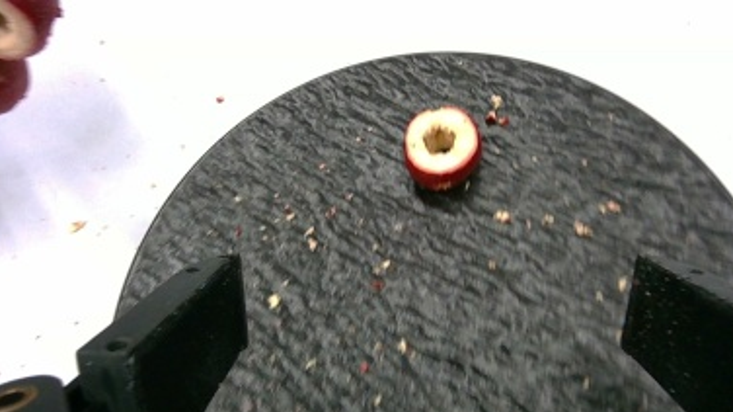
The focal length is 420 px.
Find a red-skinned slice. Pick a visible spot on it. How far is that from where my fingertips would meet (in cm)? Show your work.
Where the fingertips would meet: at (428, 258), depth ≈ 11.2 cm
Red-skinned slice: at (443, 139), depth ≈ 15.5 cm
Forward = object depth − fingertip depth = 15.5 − 11.2 = 4.3 cm
Right of the fingertips ≈ 0.9 cm
Down from the fingertips ≈ -4.1 cm
Total distance = √(forward² + right² + down²) = √(4.3² + 0.9² + (-4.1)²) = 6.0 cm
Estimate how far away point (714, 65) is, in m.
0.180
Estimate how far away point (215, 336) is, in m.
0.080
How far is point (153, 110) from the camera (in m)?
0.225
